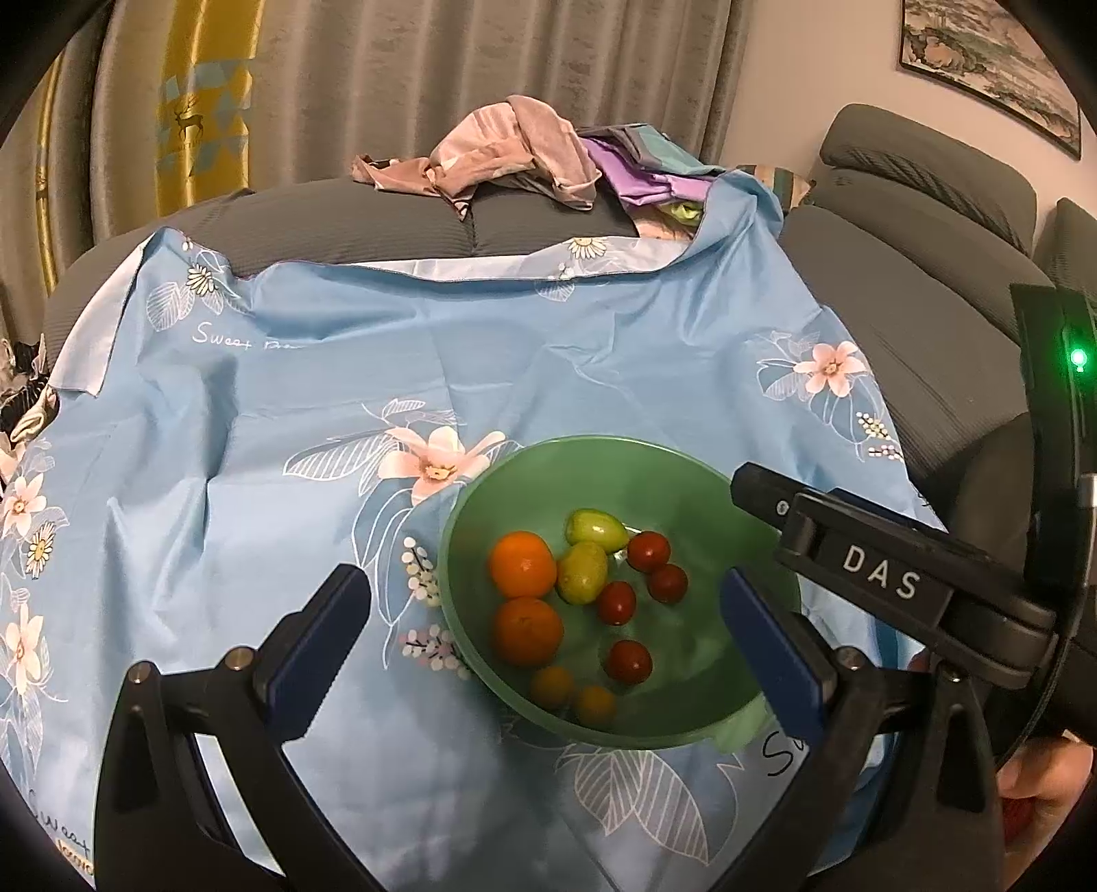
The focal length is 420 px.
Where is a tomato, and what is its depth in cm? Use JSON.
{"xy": [649, 549], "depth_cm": 28.6}
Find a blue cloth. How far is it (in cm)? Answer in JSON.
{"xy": [241, 438], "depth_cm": 32.9}
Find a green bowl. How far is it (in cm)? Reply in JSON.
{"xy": [698, 691], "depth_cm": 22.2}
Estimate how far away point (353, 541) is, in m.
0.27
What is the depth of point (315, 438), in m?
0.35
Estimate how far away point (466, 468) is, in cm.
31.0
